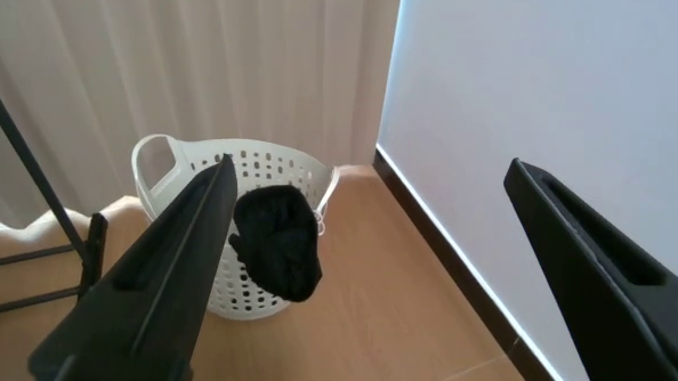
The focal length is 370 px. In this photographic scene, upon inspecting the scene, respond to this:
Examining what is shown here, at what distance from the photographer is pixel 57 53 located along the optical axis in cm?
90.8

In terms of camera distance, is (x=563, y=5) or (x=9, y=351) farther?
(x=9, y=351)

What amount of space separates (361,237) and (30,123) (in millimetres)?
940

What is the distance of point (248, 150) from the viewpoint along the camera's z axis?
1023 mm

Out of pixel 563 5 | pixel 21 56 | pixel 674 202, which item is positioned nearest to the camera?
pixel 674 202

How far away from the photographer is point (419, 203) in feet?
3.98

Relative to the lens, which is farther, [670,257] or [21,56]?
[21,56]

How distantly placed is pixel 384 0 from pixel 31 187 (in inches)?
45.59

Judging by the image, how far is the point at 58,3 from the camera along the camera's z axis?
2.735 feet

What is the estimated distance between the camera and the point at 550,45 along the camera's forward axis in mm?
669

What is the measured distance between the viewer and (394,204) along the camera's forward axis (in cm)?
133.3

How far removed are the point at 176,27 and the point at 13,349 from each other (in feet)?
2.77

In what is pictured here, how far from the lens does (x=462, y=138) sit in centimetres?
95.5

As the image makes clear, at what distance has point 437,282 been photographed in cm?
108.1

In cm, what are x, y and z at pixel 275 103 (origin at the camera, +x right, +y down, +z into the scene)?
(-19.8, -27.5, 117.4)

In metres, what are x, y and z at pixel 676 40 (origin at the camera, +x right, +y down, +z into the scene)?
(0.453, -0.202, 0.489)

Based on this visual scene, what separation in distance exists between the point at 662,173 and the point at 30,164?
3.794ft

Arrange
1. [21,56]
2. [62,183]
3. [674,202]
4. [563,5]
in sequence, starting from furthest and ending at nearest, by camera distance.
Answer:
[62,183] > [21,56] > [563,5] > [674,202]

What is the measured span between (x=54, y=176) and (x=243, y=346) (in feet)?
2.40

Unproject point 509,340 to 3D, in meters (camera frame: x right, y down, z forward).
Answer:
(0.428, 0.376, 0.923)

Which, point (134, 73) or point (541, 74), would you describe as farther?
point (134, 73)

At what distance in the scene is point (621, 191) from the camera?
599 mm

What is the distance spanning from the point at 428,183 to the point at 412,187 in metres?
0.10
